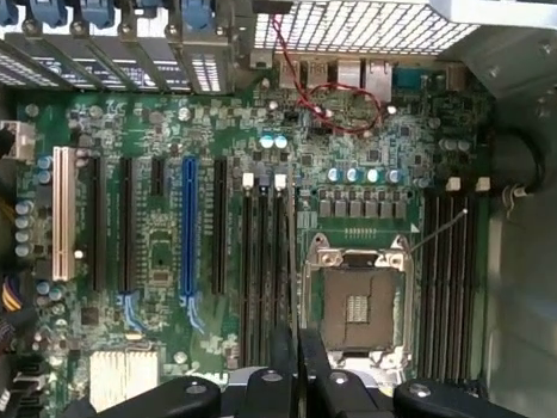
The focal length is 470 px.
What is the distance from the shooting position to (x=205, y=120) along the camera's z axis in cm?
31.7

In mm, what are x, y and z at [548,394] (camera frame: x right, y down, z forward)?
(153, 105, 270)

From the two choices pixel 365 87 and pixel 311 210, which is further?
pixel 311 210

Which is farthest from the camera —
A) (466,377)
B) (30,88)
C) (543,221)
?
(466,377)

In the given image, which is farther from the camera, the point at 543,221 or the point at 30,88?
the point at 30,88

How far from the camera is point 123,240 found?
307mm

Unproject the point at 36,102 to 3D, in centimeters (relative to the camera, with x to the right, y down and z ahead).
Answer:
(-16.2, -7.1, 30.6)

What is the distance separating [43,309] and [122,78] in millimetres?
165

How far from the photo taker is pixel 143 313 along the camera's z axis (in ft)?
1.042

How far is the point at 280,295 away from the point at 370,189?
96 millimetres

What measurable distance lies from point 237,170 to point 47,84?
13.3cm

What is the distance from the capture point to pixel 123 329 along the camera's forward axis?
1.039 feet

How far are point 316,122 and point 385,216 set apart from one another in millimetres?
80

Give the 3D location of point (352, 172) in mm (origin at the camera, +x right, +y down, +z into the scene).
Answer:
(49, -24, 317)

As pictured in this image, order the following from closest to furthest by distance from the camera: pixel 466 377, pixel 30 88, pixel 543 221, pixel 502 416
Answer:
pixel 502 416
pixel 543 221
pixel 30 88
pixel 466 377

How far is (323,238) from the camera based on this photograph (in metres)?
0.326

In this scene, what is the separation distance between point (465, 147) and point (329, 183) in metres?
0.096

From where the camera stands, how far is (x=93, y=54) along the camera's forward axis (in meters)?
0.229

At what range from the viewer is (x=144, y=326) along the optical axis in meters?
0.318

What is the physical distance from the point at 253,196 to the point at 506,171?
0.169 m

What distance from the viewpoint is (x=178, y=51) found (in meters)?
0.218

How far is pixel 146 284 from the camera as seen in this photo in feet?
1.041

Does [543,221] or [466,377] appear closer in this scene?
[543,221]
